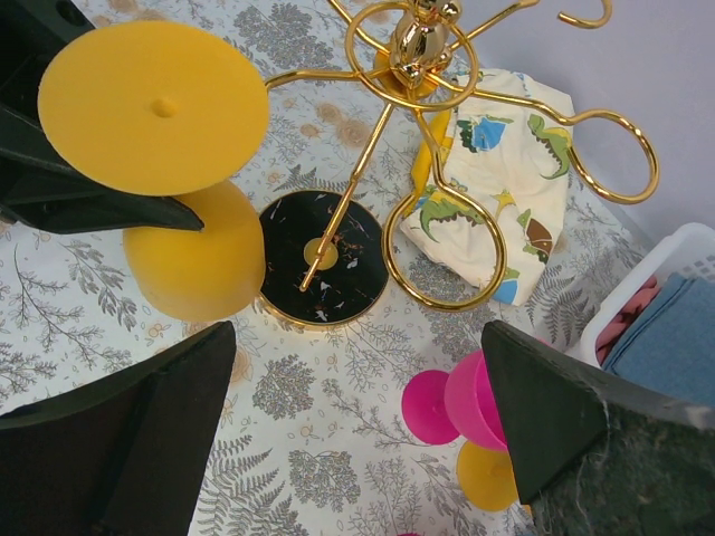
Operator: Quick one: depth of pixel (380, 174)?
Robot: Roughly 21.0in.
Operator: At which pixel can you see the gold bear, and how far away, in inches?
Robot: The camera can't see the gold bear from here.
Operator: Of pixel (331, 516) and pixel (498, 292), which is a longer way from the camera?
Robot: Pixel (498, 292).
